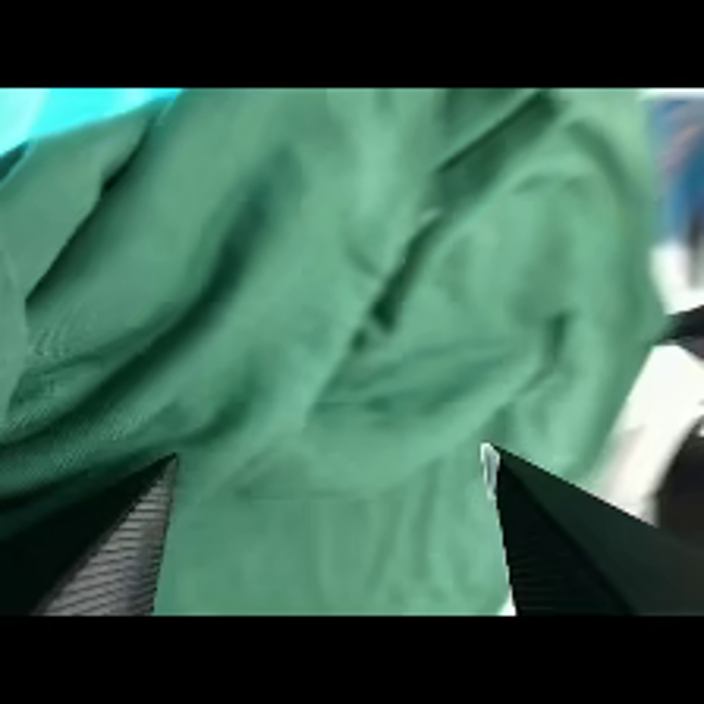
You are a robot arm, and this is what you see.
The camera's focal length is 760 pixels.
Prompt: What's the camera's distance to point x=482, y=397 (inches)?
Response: 14 in

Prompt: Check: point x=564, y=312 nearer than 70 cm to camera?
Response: Yes

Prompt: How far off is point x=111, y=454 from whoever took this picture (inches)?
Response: 8 in

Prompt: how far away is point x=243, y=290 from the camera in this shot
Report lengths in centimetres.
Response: 22 cm

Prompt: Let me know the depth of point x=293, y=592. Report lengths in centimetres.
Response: 30 cm

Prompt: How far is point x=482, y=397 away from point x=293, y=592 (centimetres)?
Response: 13 cm

